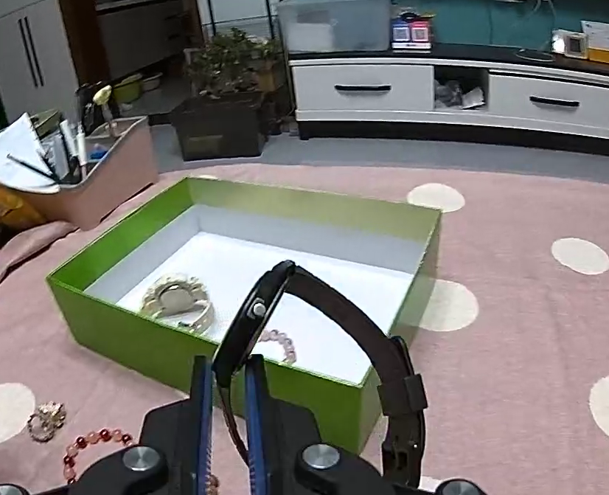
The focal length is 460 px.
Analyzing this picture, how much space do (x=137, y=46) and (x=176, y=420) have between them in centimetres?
369.1

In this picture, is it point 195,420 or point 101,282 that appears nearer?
point 195,420

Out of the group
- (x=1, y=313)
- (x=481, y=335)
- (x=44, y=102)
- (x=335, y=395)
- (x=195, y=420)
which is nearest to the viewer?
(x=195, y=420)

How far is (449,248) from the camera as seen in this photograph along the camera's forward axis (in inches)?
18.03

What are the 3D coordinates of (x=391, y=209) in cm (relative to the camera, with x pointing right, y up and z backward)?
(7.7, 3.3, -39.7)

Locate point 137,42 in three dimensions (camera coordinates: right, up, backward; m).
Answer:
(-1.255, 1.625, -3.127)

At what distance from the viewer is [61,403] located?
299mm

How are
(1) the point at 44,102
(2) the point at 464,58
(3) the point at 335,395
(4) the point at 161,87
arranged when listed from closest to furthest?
1. (3) the point at 335,395
2. (2) the point at 464,58
3. (1) the point at 44,102
4. (4) the point at 161,87

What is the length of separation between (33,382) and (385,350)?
0.34 metres

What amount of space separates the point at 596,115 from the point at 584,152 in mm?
194

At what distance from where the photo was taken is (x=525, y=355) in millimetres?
326

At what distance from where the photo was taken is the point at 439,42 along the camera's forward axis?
1923 millimetres

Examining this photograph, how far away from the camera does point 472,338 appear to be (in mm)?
349

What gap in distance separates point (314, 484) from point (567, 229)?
0.51m

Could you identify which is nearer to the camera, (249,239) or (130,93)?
(249,239)

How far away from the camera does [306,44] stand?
1.79 metres

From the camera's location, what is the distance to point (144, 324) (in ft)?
0.95

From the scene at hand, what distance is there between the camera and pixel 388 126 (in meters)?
1.92

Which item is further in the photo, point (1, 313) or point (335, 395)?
point (1, 313)

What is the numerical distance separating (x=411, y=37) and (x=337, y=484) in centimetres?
197.7

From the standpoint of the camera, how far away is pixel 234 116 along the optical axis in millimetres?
1838

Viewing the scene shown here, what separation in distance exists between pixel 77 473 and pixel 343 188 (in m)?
0.45

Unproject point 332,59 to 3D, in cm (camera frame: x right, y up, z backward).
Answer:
(13.4, 77.5, -177.4)
